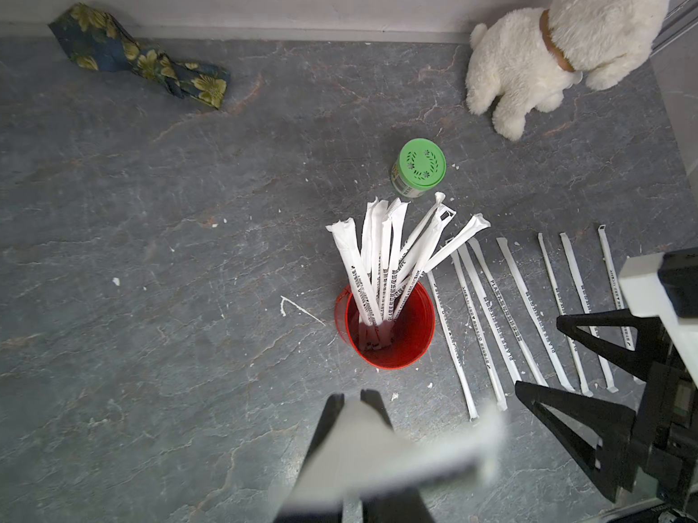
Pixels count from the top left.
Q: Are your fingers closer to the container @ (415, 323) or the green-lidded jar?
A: container
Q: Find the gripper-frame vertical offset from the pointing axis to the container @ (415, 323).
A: 14.5 cm down
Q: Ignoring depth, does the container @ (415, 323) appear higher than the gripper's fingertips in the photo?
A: yes
